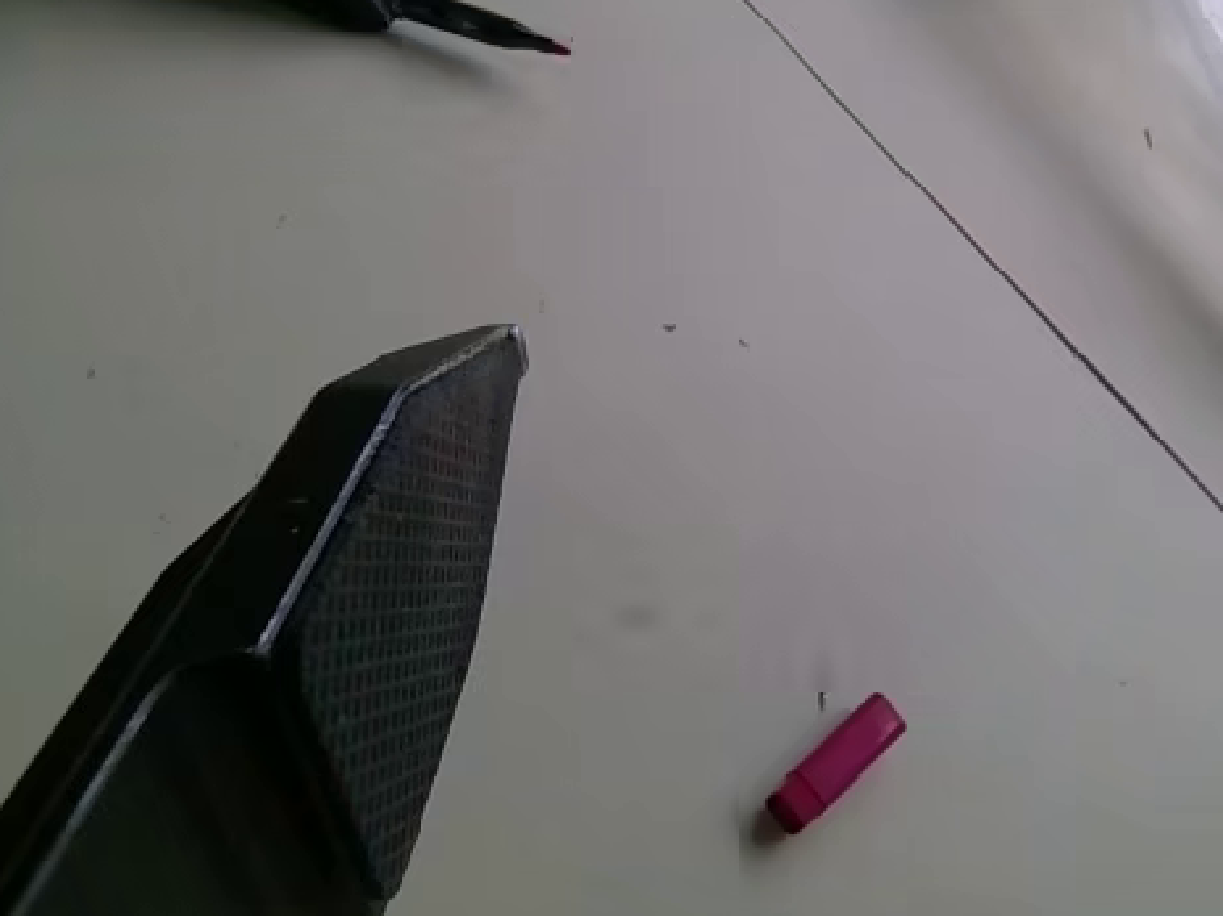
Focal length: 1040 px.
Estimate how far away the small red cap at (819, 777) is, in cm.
19.8
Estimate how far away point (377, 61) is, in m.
0.287
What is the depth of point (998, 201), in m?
0.351
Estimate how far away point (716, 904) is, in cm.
17.1
